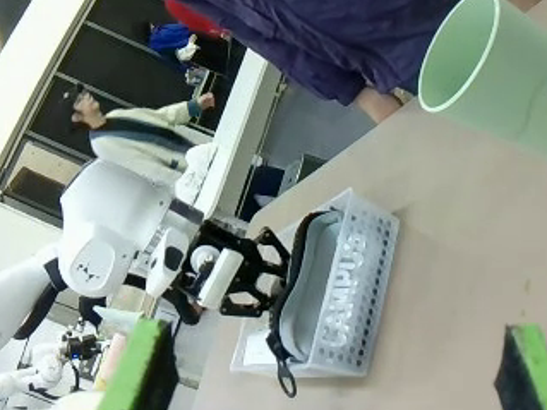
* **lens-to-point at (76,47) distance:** 546.0 cm
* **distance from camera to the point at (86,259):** 77.8 cm
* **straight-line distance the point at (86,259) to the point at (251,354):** 25.7 cm
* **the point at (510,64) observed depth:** 33.9 cm
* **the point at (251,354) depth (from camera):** 84.2 cm
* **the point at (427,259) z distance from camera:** 63.7 cm
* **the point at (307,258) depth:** 71.1 cm
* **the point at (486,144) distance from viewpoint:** 60.0 cm
